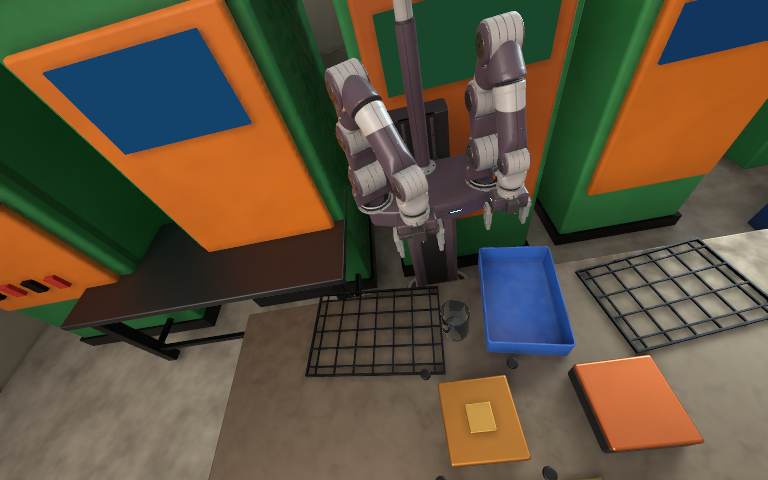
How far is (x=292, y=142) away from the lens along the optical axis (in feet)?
4.123

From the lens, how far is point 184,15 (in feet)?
2.955

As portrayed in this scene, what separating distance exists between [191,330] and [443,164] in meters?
2.340

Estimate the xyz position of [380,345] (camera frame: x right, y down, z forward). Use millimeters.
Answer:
(-12, 370, 1041)

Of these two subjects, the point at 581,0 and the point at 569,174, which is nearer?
the point at 581,0

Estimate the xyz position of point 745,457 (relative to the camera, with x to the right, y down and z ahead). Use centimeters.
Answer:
(85.2, 51.3, 70.0)

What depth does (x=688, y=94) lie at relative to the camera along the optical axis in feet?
4.268

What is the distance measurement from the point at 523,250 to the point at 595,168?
37.21 inches

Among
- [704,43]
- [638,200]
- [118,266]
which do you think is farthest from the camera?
[638,200]

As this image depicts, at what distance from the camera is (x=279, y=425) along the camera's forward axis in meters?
0.954

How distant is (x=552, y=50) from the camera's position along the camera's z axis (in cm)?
108.6

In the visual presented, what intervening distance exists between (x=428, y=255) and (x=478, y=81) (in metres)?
0.948

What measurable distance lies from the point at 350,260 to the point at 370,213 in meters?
1.015

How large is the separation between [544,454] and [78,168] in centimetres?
237.3

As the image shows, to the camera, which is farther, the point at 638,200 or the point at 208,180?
the point at 638,200

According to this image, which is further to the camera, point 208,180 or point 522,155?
point 208,180

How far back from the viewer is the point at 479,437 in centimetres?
77.5

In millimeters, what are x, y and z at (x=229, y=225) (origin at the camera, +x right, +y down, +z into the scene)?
(-824, -77, 1585)

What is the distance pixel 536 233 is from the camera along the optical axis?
2230 millimetres

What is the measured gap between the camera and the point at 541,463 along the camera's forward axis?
0.767 metres

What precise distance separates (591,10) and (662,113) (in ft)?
1.882

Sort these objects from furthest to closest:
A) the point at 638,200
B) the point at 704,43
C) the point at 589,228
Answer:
the point at 589,228, the point at 638,200, the point at 704,43

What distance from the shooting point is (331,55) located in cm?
277.2
